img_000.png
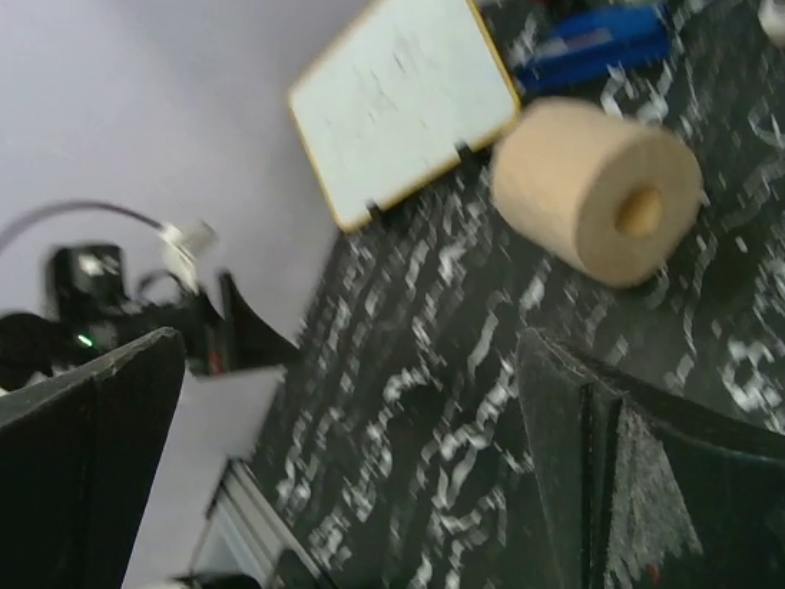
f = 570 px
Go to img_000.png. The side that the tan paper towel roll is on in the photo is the right.
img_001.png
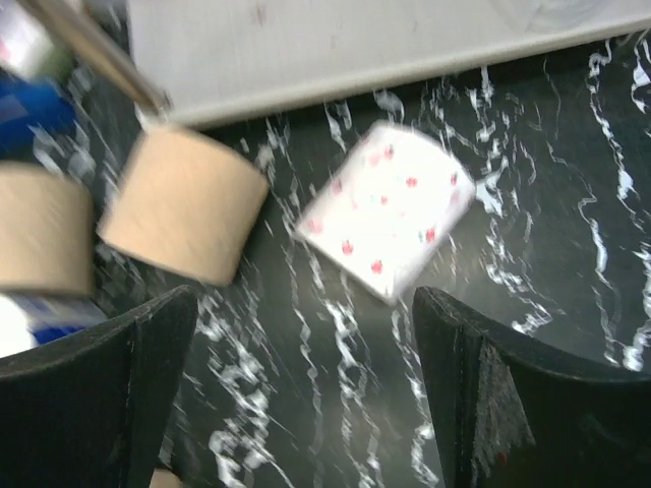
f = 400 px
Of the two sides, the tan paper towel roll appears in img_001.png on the left.
